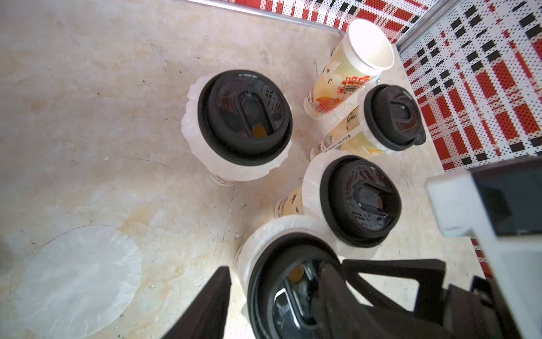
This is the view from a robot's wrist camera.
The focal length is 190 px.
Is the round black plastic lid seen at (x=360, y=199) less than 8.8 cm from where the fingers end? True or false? False.
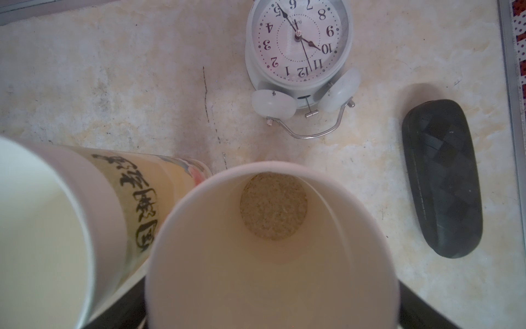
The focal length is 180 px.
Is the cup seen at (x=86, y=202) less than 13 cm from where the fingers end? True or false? True.
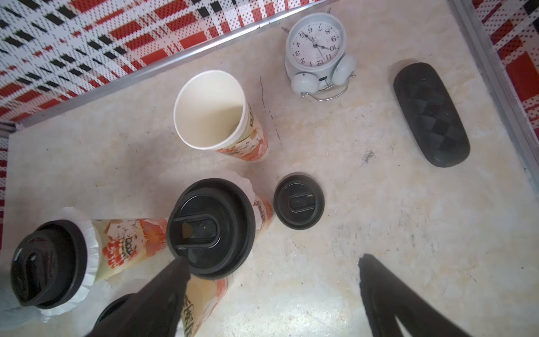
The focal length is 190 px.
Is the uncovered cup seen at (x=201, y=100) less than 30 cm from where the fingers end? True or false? True.
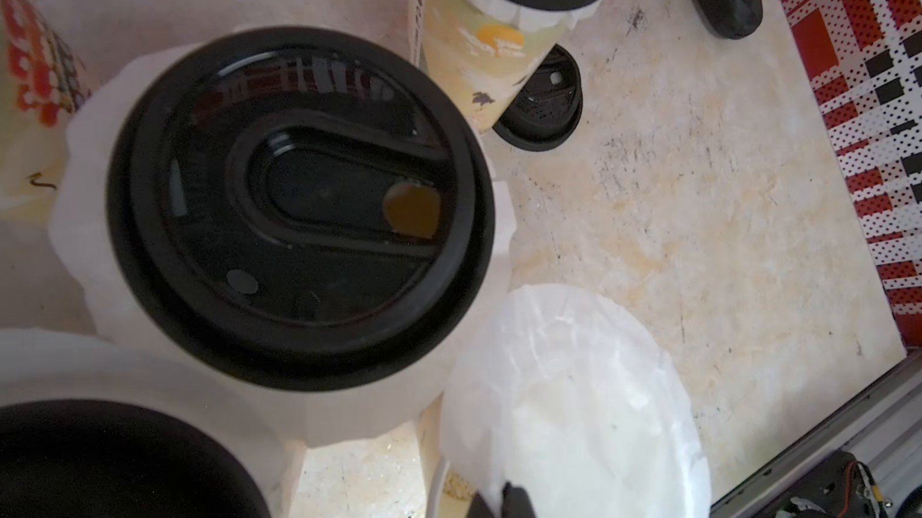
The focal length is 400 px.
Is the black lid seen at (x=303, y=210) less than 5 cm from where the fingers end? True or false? False.
